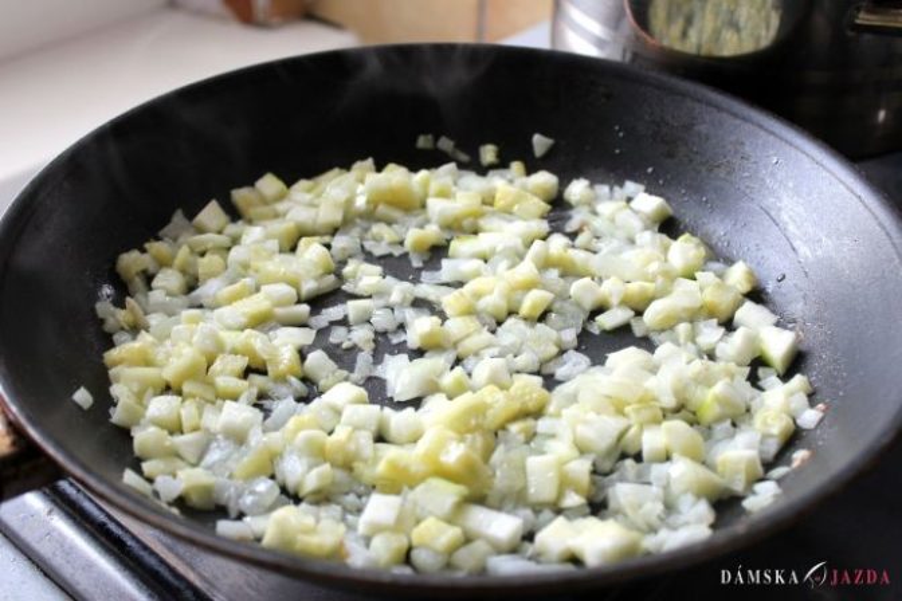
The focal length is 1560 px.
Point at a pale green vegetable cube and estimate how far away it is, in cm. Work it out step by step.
Location: (604, 542)
Edges: (573, 539), (640, 545)
Size in pixels = √((640 − 573)² + (545 − 539)²) = 67 px
True size ≈ 2.0 cm
Depth = focal length × true size ÷ size in pixels = 1560 × 2.0 ÷ 67 = 46.6 cm
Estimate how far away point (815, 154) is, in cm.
58.9
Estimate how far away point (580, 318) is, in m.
0.586
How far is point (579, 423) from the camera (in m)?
0.520
